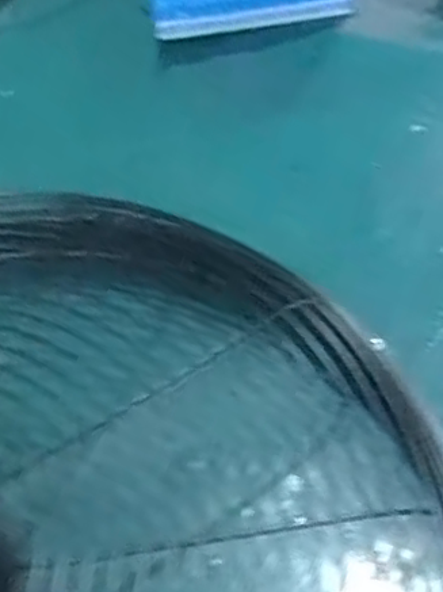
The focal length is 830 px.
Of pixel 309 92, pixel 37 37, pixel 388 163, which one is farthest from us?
pixel 37 37

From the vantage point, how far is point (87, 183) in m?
0.524

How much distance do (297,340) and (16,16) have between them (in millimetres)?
387

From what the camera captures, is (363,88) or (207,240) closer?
(207,240)

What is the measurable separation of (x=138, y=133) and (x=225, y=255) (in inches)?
7.35

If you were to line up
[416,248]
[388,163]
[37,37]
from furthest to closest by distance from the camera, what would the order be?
[37,37], [388,163], [416,248]

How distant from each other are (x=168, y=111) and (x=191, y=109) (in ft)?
0.049

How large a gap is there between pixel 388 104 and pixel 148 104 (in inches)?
6.13

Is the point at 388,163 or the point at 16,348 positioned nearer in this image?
the point at 16,348

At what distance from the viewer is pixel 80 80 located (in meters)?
0.585

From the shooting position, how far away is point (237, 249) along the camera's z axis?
38.7 centimetres

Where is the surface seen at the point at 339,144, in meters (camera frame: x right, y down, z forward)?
(0.072, -0.092, 0.510)

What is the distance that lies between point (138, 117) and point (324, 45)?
13.5 centimetres

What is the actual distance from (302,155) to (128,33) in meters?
0.178

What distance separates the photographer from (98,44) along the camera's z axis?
0.603m

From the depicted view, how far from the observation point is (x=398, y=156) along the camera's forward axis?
1.618 ft

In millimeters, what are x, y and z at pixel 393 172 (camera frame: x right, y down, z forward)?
(100, -71, 482)

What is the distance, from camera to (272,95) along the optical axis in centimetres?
54.6

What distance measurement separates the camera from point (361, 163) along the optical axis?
0.494 meters

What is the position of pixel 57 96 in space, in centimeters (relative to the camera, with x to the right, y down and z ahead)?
(-10.8, -13.2, 57.7)

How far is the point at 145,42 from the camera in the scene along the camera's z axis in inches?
23.04

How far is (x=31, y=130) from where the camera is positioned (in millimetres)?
560
